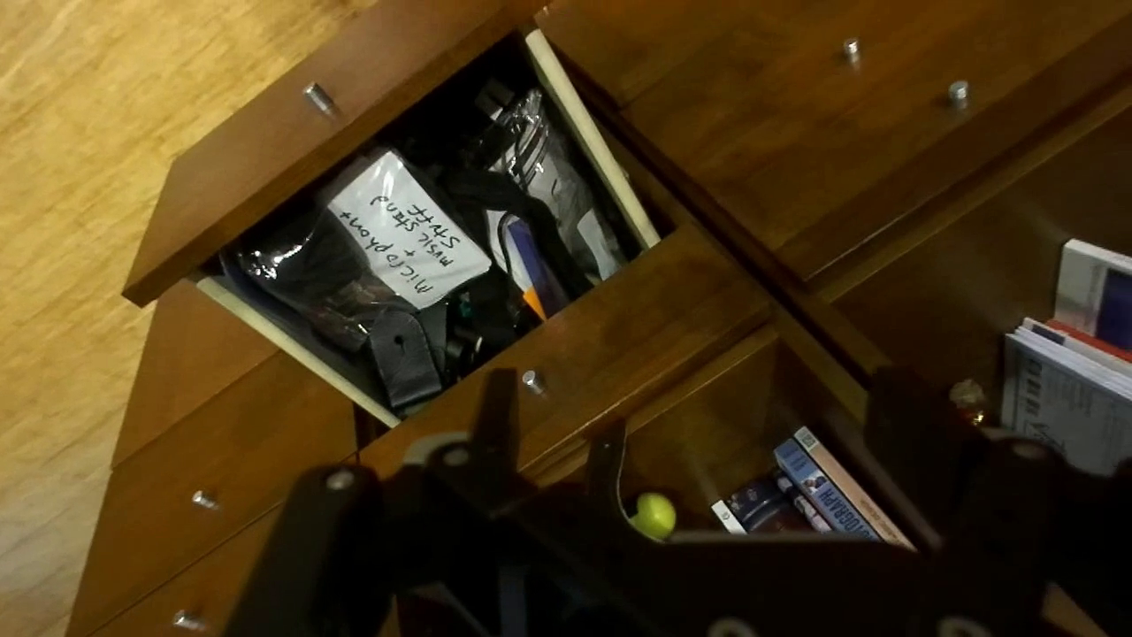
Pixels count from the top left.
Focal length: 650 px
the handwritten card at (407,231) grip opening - 7.5cm
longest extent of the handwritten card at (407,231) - 11.6cm
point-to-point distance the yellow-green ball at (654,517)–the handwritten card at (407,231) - 29.5cm
